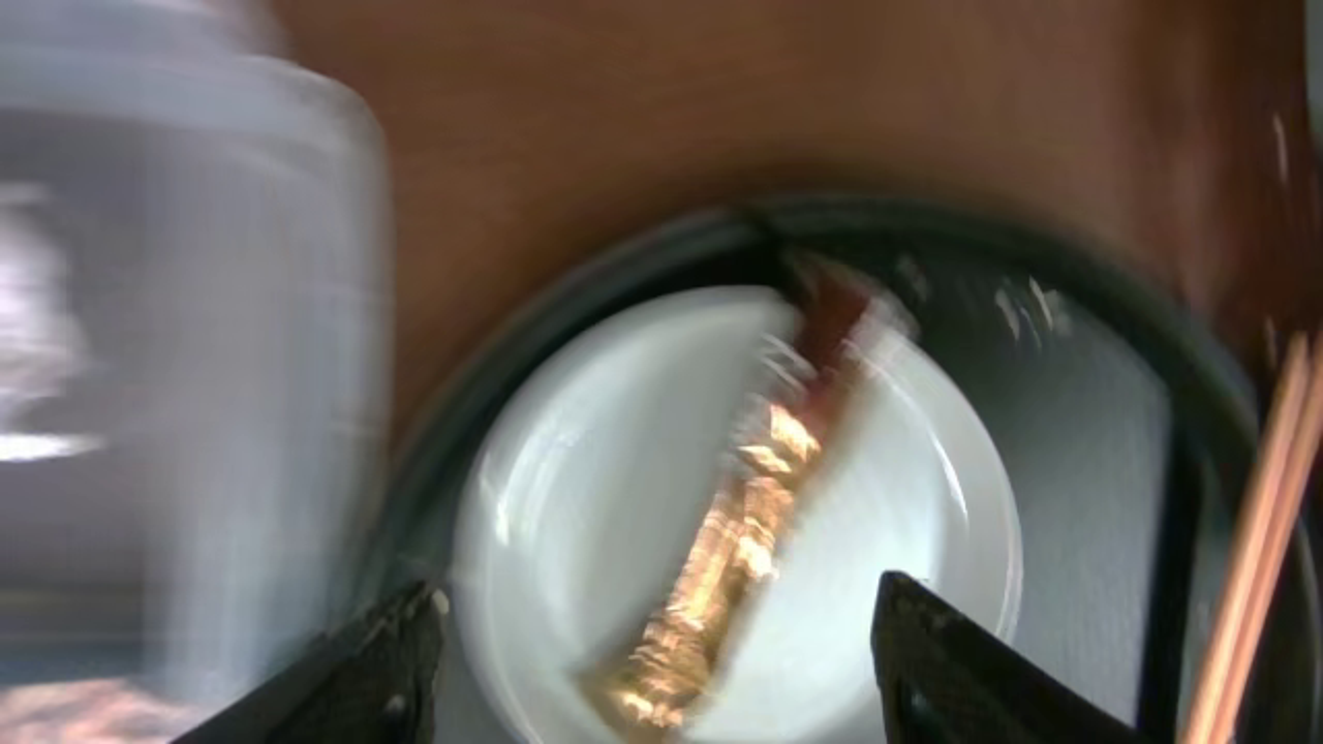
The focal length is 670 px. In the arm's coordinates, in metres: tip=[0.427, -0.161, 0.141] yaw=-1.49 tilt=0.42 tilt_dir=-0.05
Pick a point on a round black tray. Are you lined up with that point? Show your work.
Round black tray: at (1109, 393)
Where the gripper would land: (635, 452)
Gap right in the picture: about 0.180 m
Gap up in the picture: about 0.023 m
Picture right, in the arm's axes = (cos(yaw), sin(yaw)) = (cos(-1.49), sin(-1.49)) = (0.081, -0.997)
Picture up, in the arm's axes = (-sin(yaw), cos(yaw)) = (0.997, 0.081)
Move = gap right * picture right + gap up * picture up = 0.180 * (0.081, -0.997) + 0.023 * (0.997, 0.081) = (0.038, -0.178) m
New position = tip + move = (0.427, -0.161) + (0.038, -0.178) = (0.465, -0.339) m
Length of the move = sqrt(0.038^2 + (-0.178)^2) = 0.182 m
Lined up (within 0.02 m)? 0.182 >= 0.02, so no
